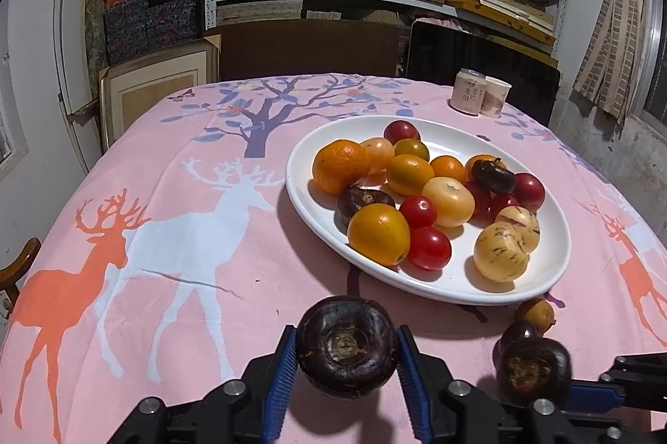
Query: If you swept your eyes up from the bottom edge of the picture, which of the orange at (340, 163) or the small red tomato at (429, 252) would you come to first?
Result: The small red tomato
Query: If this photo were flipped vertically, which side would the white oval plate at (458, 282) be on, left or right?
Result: Right
